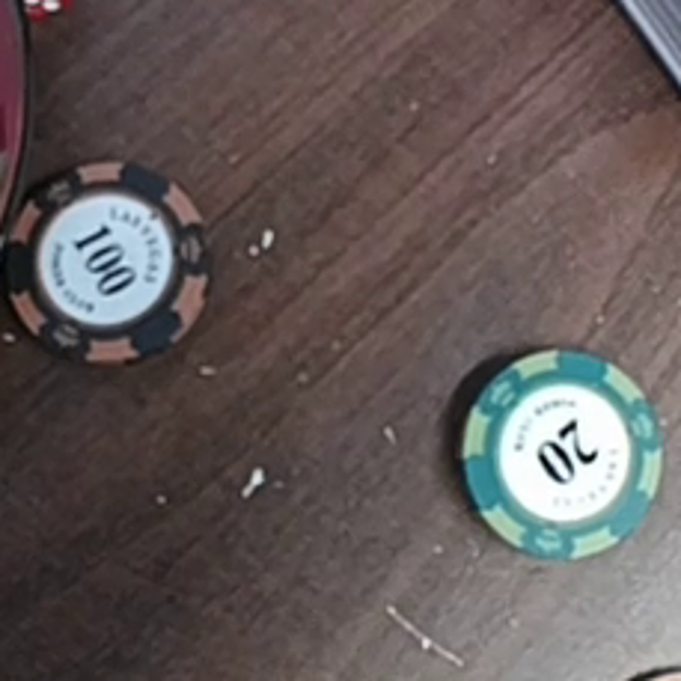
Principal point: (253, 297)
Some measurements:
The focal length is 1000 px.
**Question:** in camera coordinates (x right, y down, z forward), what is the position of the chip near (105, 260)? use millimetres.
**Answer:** (-29, -7, 192)

